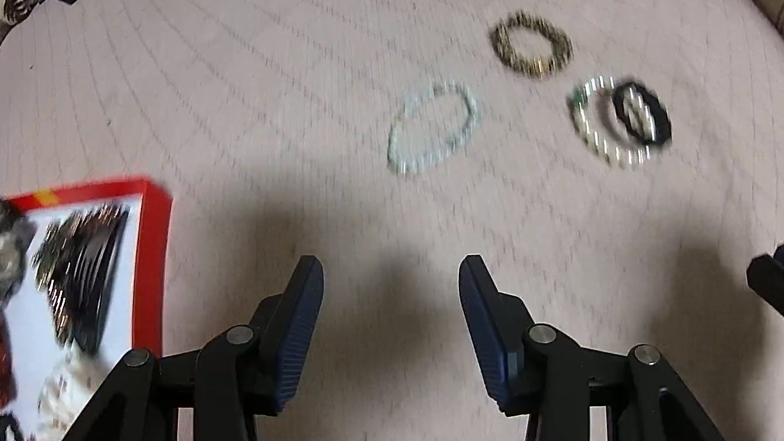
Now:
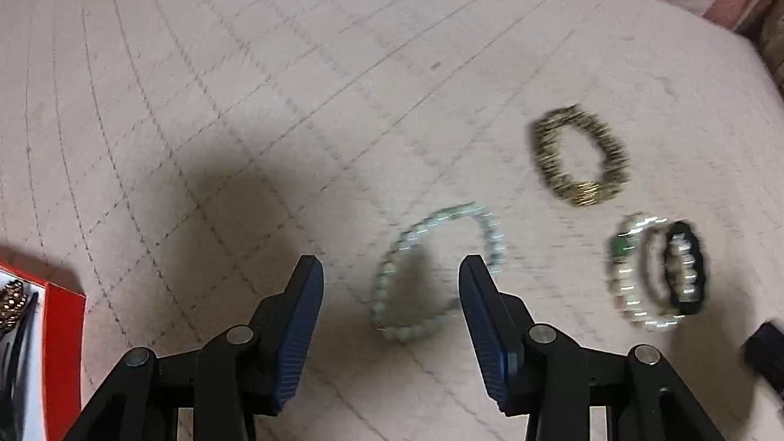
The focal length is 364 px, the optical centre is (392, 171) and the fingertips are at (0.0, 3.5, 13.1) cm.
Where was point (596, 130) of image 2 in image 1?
[543, 27]
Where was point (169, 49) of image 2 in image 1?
[217, 31]
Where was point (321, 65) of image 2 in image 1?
[334, 20]
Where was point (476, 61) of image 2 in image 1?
out of view
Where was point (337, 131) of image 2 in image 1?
[351, 55]
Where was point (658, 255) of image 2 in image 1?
[615, 106]
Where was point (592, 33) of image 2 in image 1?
out of view
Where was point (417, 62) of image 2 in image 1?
[401, 7]
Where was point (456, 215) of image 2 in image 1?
[441, 91]
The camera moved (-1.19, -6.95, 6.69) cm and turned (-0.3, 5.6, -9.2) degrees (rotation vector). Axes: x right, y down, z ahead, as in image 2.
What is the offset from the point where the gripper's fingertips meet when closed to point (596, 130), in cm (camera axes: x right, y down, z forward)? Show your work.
Match in image 1: (543, 27)
Lens distortion: too large to triangulate
Estimated depth ≈ 18.9 cm
Right of the camera ≈ 12.0 cm
Down from the camera ≈ -2.4 cm
Offset = (right, down, depth) − fingertips = (12.0, -2.4, 18.9) − (0.0, 3.5, 13.1) = (12.0, -5.9, 5.8) cm
If I closed now, would that point be between the fingertips? no
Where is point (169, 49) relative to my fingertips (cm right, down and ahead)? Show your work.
Match in image 1: (217, 31)
Lens distortion: too large to triangulate
Estimated depth ≈ 19.5 cm
Right of the camera ≈ -14.6 cm
Down from the camera ≈ -7.9 cm
Offset = (right, down, depth) − fingertips = (-14.6, -7.9, 19.5) − (0.0, 3.5, 13.1) = (-14.6, -11.4, 6.4) cm
If I closed now, would that point be between the fingertips? no
